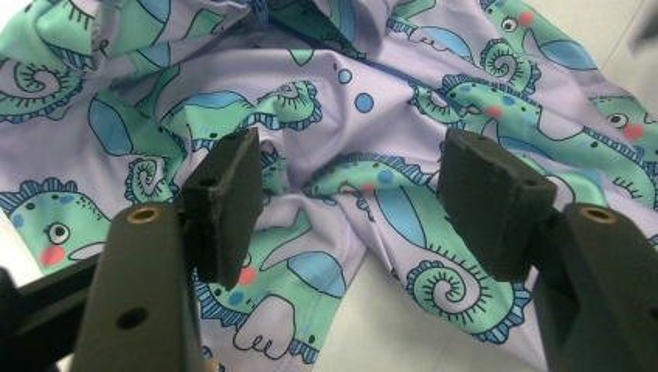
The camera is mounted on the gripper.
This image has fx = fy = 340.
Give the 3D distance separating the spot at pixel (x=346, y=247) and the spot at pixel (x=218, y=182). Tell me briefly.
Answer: Around 9.1 cm, point to point.
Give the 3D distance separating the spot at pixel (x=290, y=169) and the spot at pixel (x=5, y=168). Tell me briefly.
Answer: Around 13.0 cm, point to point.
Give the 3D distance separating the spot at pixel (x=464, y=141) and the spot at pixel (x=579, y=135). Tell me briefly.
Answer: Around 11.4 cm, point to point.
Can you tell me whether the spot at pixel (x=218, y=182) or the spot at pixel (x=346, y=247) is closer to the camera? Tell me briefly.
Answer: Closer: the spot at pixel (x=218, y=182)
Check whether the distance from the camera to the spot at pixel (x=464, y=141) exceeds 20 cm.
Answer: no
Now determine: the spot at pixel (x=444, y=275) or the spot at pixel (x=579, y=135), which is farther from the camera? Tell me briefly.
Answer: I think the spot at pixel (x=579, y=135).
